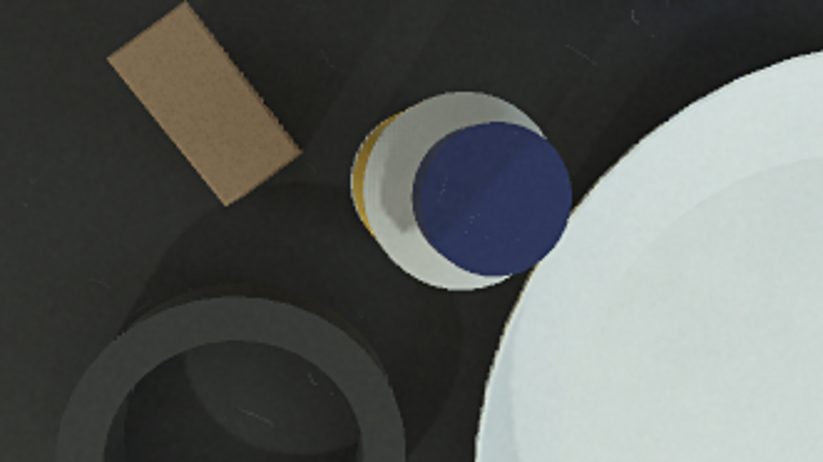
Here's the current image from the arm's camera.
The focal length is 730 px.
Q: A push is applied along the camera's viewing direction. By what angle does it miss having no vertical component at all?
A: ~80°.
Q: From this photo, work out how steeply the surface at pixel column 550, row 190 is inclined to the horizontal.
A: ~0°.
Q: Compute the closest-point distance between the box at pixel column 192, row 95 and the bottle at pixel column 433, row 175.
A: ~1.6 cm.
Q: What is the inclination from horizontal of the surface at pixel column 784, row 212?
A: ~0°.
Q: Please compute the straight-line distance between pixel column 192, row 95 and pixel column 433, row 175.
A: ~6.7 cm.
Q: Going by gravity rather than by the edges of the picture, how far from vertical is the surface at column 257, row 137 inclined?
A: ~90°.
